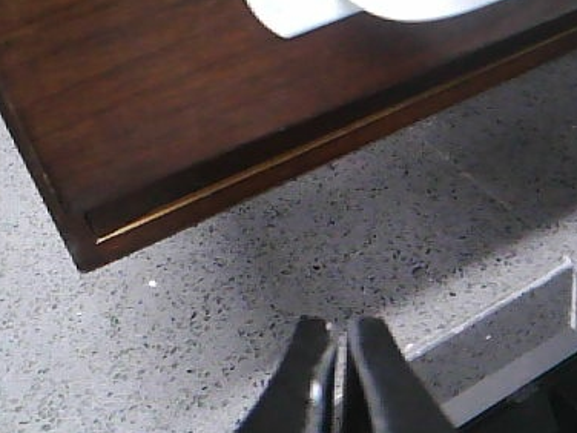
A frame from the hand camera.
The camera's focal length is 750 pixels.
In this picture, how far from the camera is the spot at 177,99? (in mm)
186
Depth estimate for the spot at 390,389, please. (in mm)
90
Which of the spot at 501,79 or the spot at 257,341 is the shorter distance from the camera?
spot at 257,341
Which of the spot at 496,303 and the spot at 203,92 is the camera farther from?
spot at 496,303
